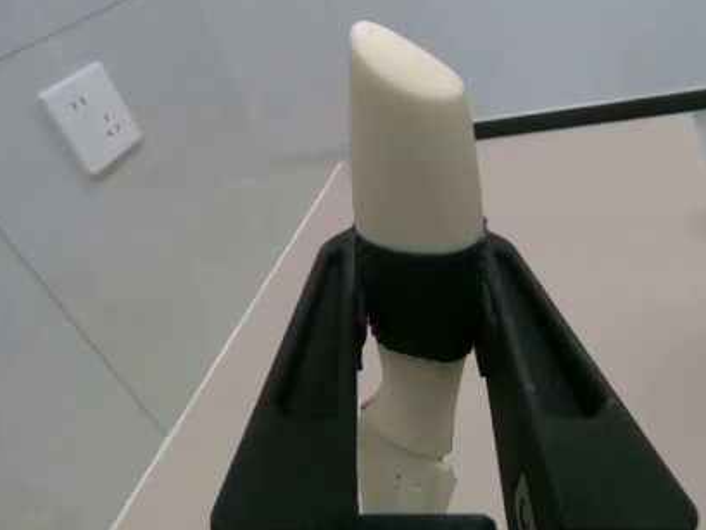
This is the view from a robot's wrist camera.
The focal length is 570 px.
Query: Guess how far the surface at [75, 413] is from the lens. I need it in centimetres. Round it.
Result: 53 cm
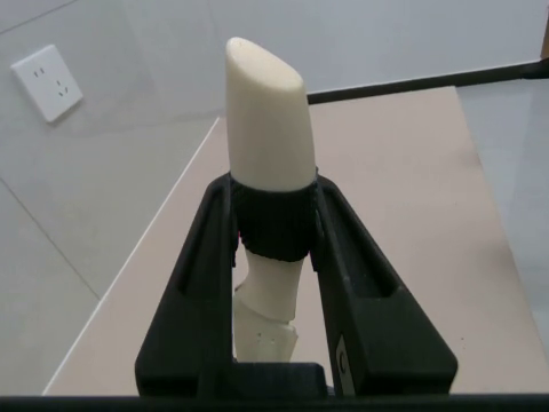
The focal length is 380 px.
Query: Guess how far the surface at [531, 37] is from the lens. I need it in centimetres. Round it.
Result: 197 cm
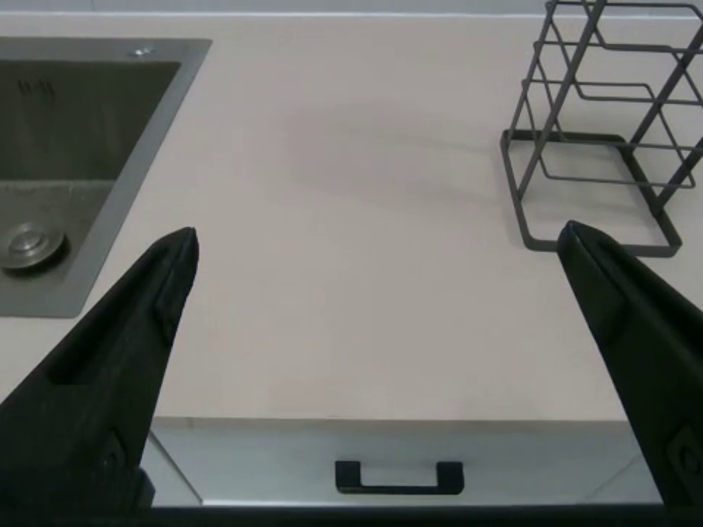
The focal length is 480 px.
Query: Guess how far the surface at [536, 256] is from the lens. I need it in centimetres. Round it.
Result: 34 cm
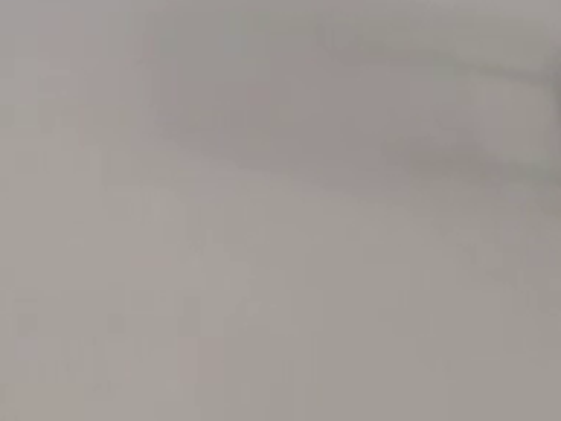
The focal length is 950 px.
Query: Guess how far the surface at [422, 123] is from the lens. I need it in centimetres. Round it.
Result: 41 cm
